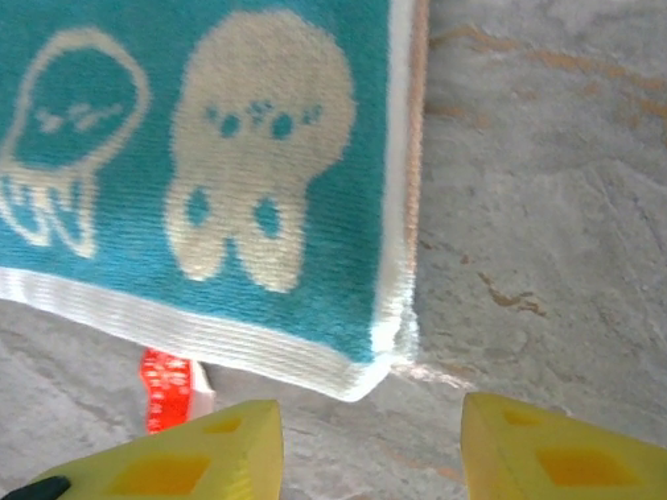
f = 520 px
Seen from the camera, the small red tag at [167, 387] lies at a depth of 14.6 cm.
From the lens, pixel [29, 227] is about 14.9 cm away.
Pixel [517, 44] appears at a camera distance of 10.2 cm.
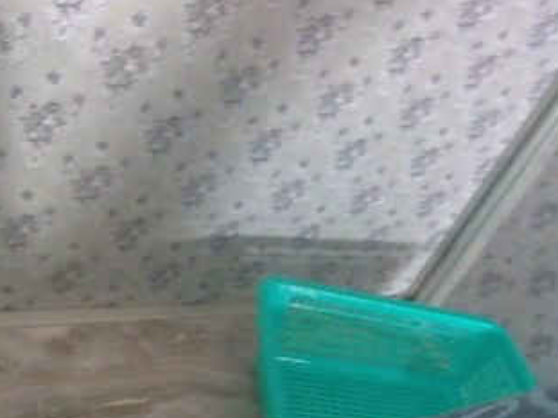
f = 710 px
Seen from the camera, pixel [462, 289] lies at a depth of 103.0 cm.
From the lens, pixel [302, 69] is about 71.6 cm away.
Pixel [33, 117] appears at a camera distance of 63.2 cm.
